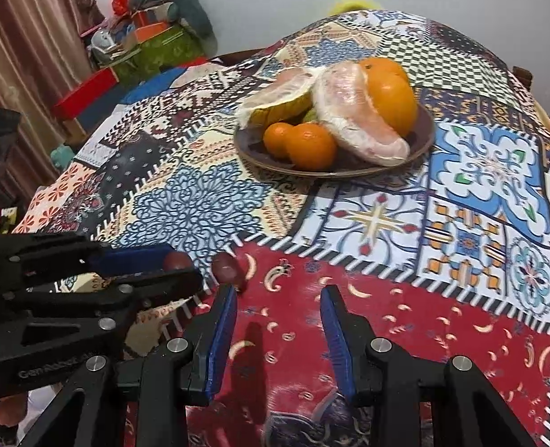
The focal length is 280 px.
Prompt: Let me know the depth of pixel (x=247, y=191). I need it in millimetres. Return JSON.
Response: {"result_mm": 222}

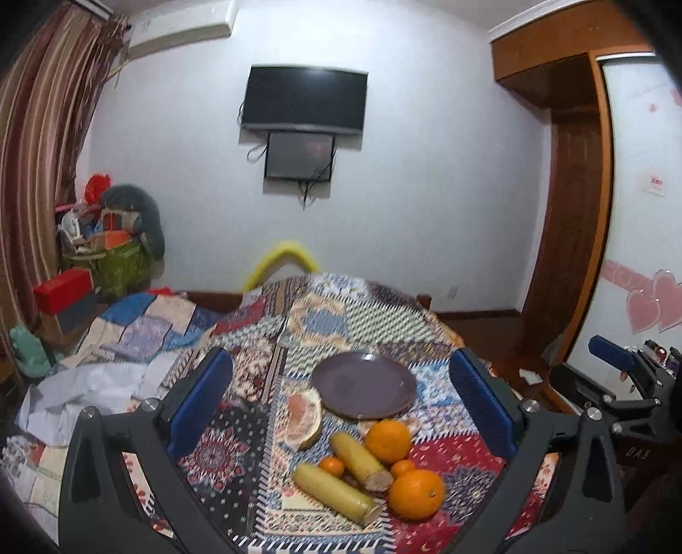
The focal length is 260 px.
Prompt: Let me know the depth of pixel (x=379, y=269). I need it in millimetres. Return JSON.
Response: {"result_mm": 1783}

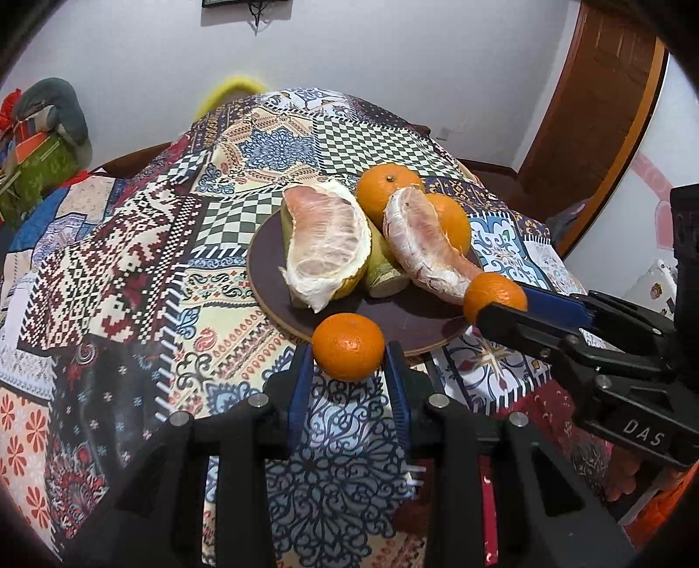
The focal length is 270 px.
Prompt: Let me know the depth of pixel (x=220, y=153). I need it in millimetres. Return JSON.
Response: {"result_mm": 296}

